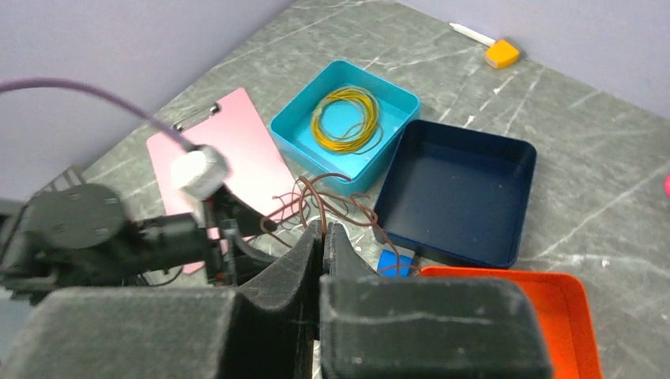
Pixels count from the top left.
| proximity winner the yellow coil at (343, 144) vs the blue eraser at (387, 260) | The blue eraser. |
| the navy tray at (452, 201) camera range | 20 inches. |
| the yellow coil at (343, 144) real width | 5 inches. |
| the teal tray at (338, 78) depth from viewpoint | 24 inches. |
